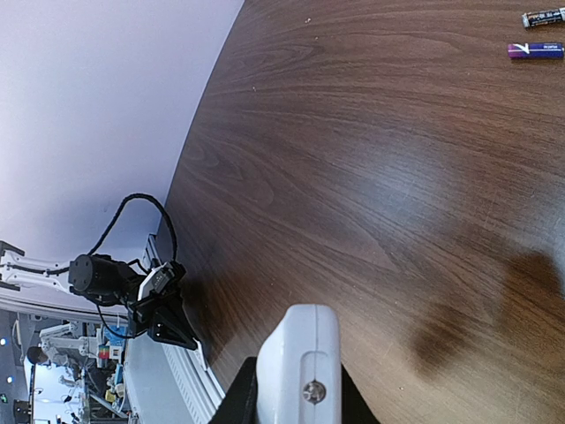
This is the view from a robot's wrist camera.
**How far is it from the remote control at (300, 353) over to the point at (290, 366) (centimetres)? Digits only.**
0.4

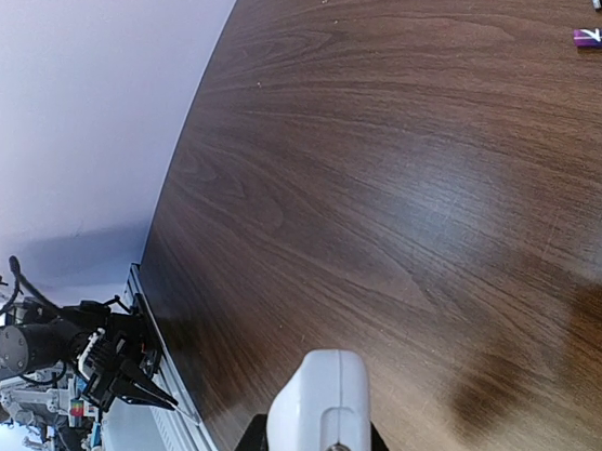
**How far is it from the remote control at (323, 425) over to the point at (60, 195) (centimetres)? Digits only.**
75.6

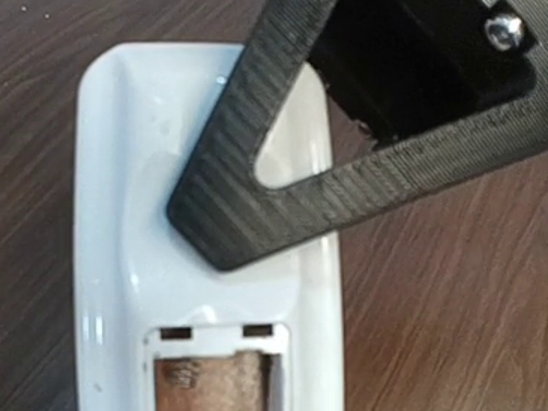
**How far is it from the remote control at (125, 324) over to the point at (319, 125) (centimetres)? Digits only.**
4.8

